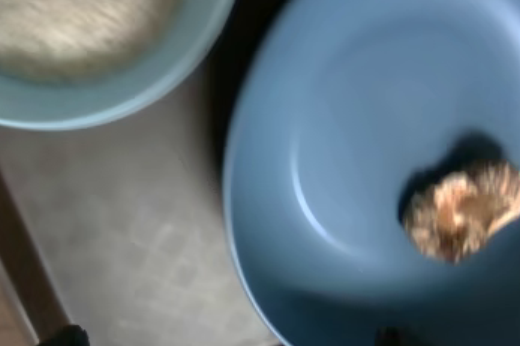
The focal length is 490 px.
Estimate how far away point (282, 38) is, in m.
0.17
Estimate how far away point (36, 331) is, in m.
0.21
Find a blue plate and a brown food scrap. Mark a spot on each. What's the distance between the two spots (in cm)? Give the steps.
Blue plate: at (456, 74), depth ≈ 23.0 cm
Brown food scrap: at (469, 208), depth ≈ 23.0 cm
Difference across the image ≈ 6.4 cm
Depth difference = 23.0 - 23.0 = 0.0 cm
Straight-line distance = √(difference across the image² + depth difference²) = √(6.4² + 0.0²) = 6.4 cm
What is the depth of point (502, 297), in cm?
24.1
